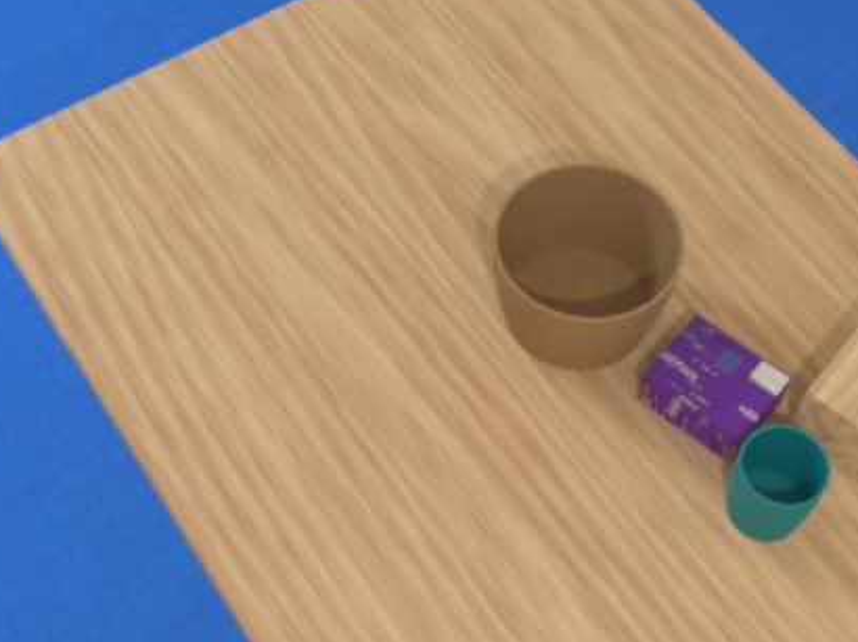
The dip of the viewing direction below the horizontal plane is 59 degrees.
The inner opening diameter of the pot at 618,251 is 11.0 centimetres.
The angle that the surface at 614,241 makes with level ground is 79 degrees.
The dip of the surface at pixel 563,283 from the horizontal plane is 0 degrees.
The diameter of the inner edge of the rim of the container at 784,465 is 4.8 centimetres.
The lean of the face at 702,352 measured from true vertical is 90 degrees.
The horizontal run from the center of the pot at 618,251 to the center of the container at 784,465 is 17.5 centimetres.
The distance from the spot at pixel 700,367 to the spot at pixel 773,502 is 10.7 centimetres.
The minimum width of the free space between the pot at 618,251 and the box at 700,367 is 1.6 centimetres.
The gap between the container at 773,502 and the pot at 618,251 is 9.3 centimetres.
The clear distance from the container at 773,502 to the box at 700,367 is 0.7 centimetres.
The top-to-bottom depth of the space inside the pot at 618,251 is 7.4 centimetres.
